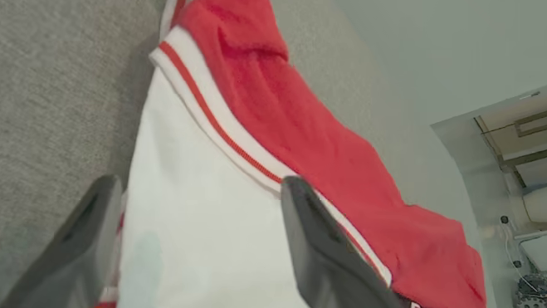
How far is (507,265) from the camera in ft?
9.726

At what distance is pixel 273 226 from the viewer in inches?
6.99

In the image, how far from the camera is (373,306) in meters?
0.076

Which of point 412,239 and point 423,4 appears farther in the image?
point 423,4

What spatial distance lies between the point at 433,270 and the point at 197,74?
0.258m

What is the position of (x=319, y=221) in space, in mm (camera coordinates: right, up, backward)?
(10, -15, -93)

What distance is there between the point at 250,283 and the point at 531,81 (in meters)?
0.927

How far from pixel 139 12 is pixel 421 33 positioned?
74.9cm

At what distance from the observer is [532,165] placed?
3868mm

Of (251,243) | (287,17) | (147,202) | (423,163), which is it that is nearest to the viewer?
(147,202)

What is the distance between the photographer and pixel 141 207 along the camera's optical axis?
131 millimetres

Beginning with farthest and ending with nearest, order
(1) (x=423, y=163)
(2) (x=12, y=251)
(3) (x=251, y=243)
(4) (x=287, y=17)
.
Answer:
(1) (x=423, y=163), (4) (x=287, y=17), (3) (x=251, y=243), (2) (x=12, y=251)

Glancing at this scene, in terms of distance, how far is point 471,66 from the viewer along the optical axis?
2.896 ft

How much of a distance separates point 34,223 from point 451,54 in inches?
34.54

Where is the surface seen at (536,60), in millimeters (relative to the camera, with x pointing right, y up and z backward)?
(485, 175, -864)

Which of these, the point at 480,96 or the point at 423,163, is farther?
the point at 480,96

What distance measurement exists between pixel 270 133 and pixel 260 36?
4.3 cm

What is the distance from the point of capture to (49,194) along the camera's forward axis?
0.381 ft

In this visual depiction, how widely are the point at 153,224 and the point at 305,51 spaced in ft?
0.631

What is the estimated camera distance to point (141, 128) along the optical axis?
0.141 metres

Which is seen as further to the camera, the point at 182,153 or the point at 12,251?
the point at 182,153

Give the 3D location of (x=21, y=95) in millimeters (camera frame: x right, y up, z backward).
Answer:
(-78, 19, -115)

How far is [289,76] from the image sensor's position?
19.8cm
